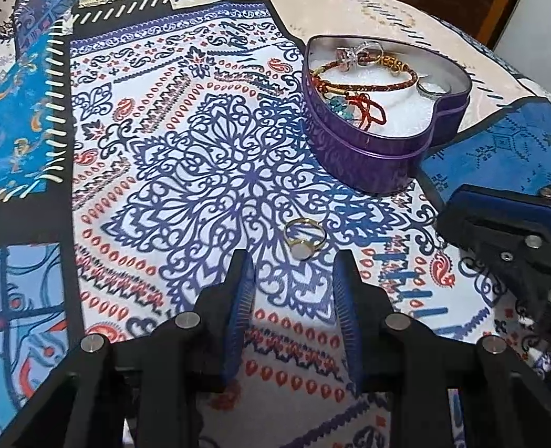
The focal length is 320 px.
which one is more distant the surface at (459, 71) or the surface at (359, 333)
The surface at (459, 71)
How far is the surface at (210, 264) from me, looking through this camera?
12.5 centimeters
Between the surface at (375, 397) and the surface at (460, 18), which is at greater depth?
The surface at (460, 18)
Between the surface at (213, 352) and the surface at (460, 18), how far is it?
210.2 centimeters
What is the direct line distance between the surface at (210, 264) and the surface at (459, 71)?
17.0 centimeters
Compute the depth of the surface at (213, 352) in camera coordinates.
7.7 centimeters
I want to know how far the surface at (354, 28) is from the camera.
22.5 centimeters
